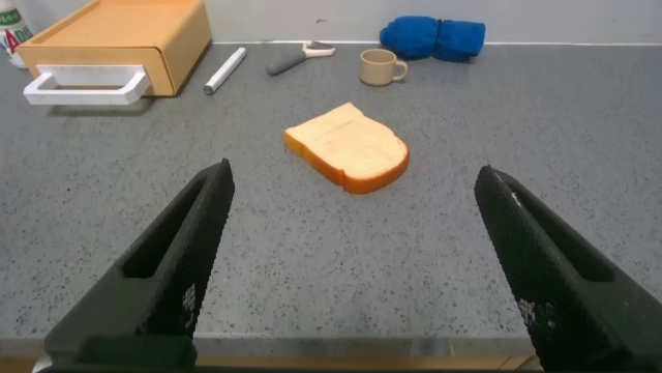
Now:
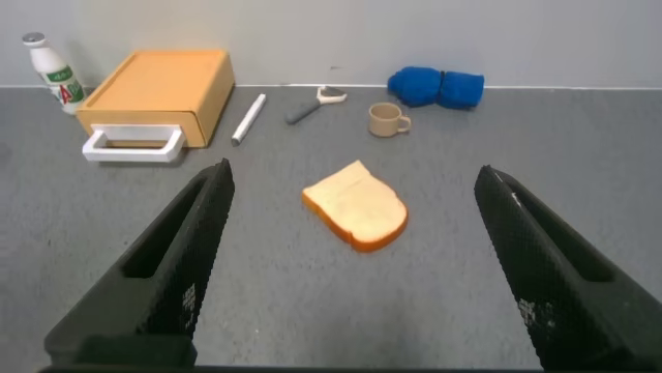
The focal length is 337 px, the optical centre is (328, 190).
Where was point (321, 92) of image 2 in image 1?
[307, 46]
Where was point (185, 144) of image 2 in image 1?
[150, 91]
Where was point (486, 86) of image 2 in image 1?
[486, 41]
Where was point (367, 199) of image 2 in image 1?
[361, 138]
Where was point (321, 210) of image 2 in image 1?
[306, 149]
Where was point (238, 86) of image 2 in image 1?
[215, 43]
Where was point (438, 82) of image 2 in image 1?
[435, 30]
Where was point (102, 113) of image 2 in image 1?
[51, 50]
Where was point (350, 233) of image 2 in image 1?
[341, 171]
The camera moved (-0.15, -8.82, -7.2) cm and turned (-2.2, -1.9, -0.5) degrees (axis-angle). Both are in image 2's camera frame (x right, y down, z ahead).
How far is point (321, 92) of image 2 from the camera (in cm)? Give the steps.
In image 1: (307, 46)
Lens distortion: small
Corrected for the turn = (307, 46) rotated by (2.2, 1.9, 0.5) degrees = (319, 31)
Disparity in y = 31 − 92 = -61 px
Pixels from centre = 31 − 190 = -159 px
Depth = (focal length × move down − pixels from centre × move ahead) ÷ disparity = (337 × (-8.82) − (-159) × (-7.2)) ÷ (-61) = (-2972.34 − 1144.8) ÷ (-61) = -4117.14 ÷ (-61) = 67.5 cm
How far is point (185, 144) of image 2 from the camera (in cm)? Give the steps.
In image 1: (150, 91)
Lens distortion: small
Corrected for the turn = (150, 91) rotated by (2.2, 1.9, 0.5) degrees = (163, 77)
Disparity in y = 77 − 144 = -67 px
Pixels from centre = 77 − 190 = -113 px
Depth = (focal length × move down − pixels from centre × move ahead) ÷ disparity = (337 × (-8.82) − (-113) × (-7.2)) ÷ (-67) = (-2972.34 − 813.6) ÷ (-67) = -3785.94 ÷ (-67) = 56.5 cm
